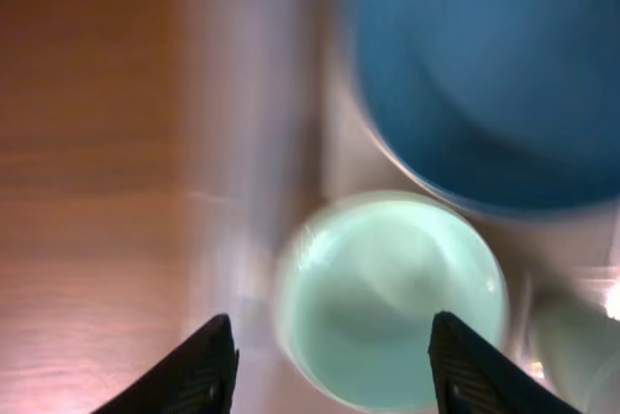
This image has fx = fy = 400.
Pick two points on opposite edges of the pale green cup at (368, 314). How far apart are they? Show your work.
Physical size ≈ 13.0 cm
Endpoints: (303, 374), (468, 224)
Apparent size = √((468 - 303)² + (374 - 224)²) = 223 px
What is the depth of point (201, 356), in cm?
7.2
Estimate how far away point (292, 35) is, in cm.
26.8
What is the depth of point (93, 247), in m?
0.285
